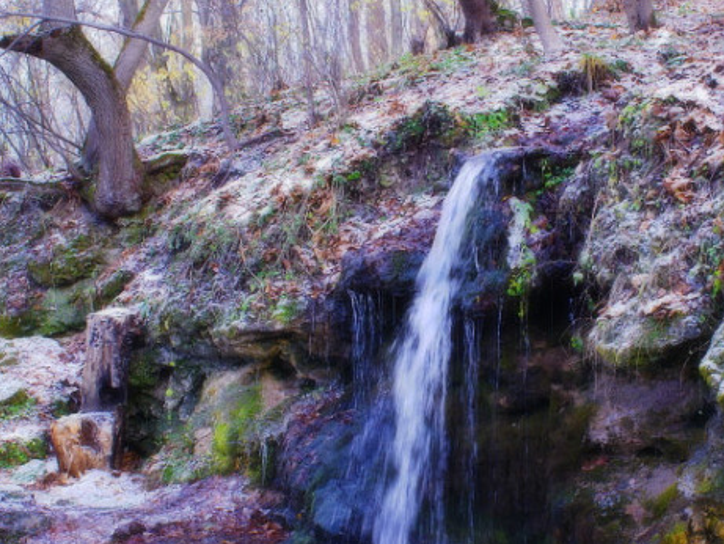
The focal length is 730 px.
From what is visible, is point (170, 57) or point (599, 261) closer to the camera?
point (599, 261)

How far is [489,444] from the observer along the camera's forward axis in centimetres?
578

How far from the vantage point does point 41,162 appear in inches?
632

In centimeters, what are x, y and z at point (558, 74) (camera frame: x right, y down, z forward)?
(240, -241, 889)

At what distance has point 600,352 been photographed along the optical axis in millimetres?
4819

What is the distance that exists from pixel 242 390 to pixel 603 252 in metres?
4.36

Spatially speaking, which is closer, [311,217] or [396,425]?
[396,425]

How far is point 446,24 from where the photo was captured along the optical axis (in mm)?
12443

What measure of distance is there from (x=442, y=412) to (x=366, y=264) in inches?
66.4

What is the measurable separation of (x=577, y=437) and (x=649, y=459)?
1.96 ft

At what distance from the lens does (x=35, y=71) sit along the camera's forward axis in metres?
13.6

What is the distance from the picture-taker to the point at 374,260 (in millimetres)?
7050

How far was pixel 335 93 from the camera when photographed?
427 inches

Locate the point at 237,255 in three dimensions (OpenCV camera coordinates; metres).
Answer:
(-1.42, -0.18, 8.81)

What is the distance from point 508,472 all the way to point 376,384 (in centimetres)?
170

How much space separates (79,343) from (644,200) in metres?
7.86

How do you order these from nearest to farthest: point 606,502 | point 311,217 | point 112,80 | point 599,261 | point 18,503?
point 606,502 < point 599,261 < point 18,503 < point 311,217 < point 112,80

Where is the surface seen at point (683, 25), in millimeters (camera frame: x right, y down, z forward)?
(4643, -3556, 10314)

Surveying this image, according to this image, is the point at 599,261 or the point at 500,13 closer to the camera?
the point at 599,261

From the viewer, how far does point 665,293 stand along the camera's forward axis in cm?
471

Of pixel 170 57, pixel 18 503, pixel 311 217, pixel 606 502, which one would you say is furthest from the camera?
pixel 170 57

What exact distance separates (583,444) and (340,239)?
4034 millimetres

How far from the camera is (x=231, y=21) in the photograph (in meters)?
13.5
